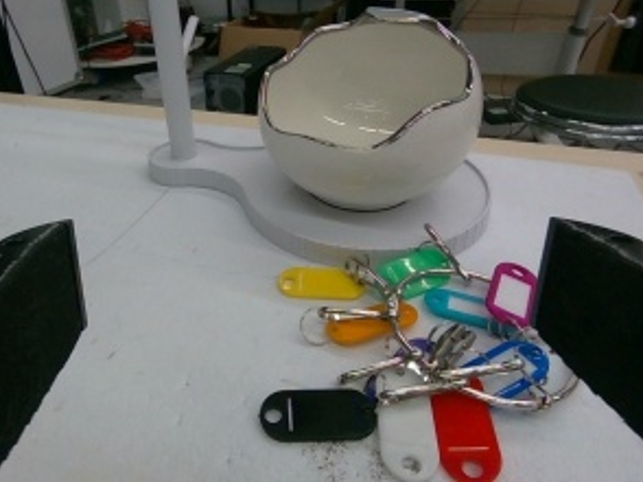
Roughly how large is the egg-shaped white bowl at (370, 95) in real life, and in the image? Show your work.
True size ≈ 12.7 cm
Edges: (289, 177), (458, 42)
Size in the image = sqrt((458 - 289)^2 + (177 - 42)^2) = 216 px
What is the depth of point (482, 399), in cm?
18.7
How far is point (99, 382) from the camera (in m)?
0.22
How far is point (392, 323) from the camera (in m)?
0.22
